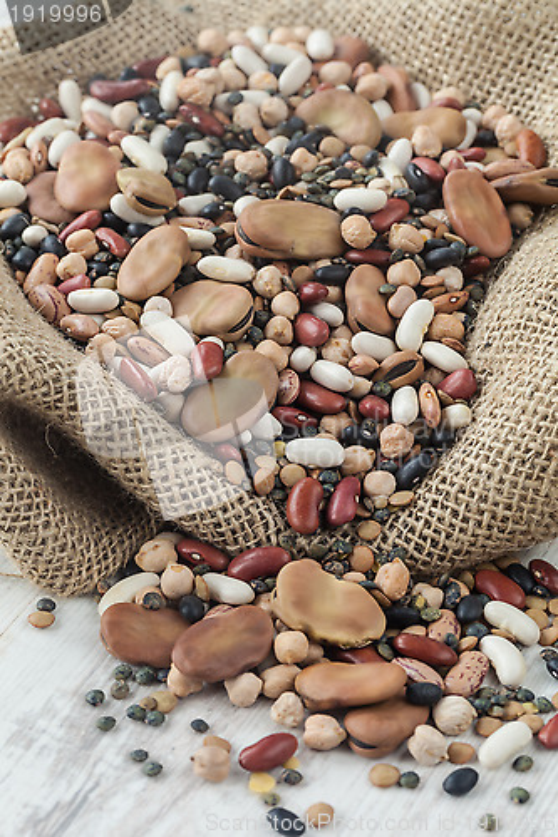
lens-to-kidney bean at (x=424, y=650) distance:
14.6 inches.
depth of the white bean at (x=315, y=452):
15.7 inches.
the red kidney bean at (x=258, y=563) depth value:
15.3 inches.
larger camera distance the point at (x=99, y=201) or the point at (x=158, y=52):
The point at (x=158, y=52).
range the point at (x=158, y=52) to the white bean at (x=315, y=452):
7.1 inches.
